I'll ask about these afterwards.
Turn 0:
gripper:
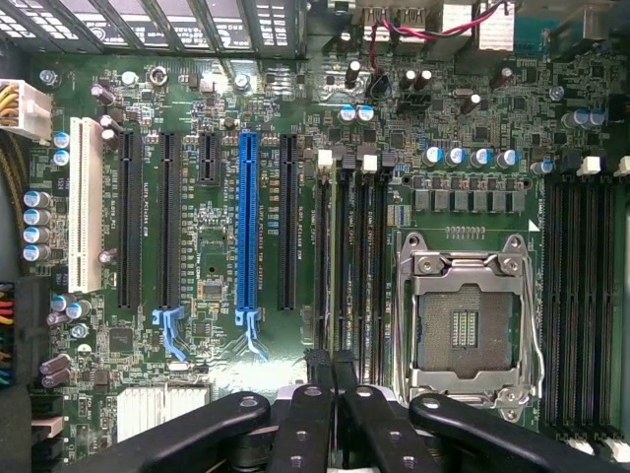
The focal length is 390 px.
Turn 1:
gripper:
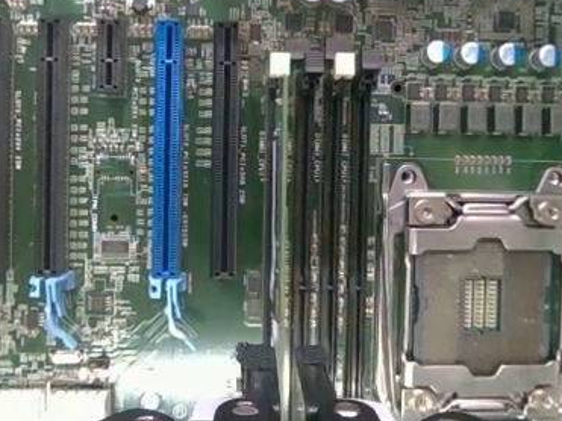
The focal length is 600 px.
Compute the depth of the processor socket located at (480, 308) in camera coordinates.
22.5 centimetres
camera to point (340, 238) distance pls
22.0 centimetres
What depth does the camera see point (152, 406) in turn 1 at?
22.0 centimetres
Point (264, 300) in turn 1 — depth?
22.1 centimetres
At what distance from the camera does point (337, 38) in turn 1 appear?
21.0 centimetres
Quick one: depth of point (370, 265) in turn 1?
22.2 centimetres
